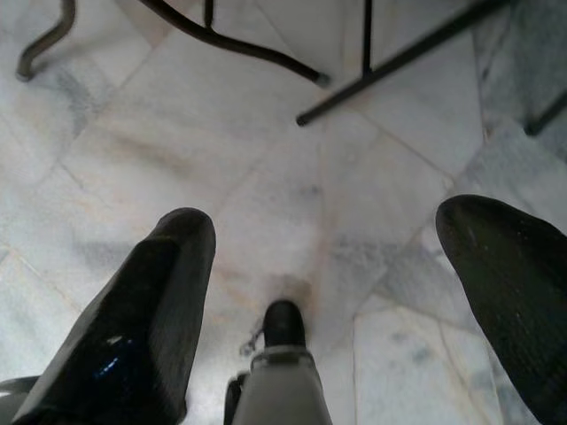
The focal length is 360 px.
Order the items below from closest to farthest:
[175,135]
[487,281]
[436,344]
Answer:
[487,281] → [436,344] → [175,135]

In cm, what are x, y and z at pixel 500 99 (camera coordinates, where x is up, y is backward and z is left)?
(20.9, -68.4, -41.0)

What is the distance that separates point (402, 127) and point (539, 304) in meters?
0.664

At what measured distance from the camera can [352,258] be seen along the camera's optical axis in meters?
0.651

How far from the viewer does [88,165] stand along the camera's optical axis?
70.6 centimetres

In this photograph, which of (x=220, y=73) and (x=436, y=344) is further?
(x=220, y=73)

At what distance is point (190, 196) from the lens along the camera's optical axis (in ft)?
2.239

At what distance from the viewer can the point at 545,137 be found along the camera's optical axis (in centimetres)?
67.0

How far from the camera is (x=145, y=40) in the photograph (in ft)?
2.401

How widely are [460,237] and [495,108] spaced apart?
0.719 m

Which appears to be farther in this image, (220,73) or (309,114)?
(220,73)

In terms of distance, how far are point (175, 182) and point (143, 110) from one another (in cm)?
16.4

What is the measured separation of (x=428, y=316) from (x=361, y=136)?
1.133 ft

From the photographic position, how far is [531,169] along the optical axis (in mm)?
662

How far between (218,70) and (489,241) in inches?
28.08

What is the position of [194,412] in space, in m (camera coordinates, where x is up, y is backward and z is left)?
(-0.353, -0.630, 0.156)

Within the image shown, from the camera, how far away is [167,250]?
7.0 cm

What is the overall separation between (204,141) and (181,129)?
5.2cm

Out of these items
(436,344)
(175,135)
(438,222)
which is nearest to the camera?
(438,222)

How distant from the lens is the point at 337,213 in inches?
26.11

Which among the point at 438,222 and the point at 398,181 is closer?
the point at 438,222

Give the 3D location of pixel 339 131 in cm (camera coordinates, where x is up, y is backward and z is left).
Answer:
(14.8, -68.3, -10.5)

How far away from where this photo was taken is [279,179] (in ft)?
2.221
